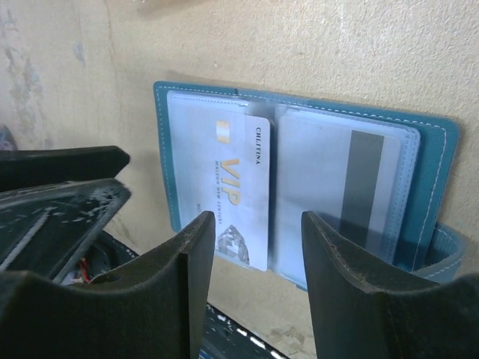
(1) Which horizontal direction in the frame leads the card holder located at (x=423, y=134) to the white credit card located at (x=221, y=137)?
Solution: left
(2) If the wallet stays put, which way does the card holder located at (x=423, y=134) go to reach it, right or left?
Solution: left
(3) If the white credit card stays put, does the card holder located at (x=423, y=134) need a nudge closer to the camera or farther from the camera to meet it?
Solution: farther
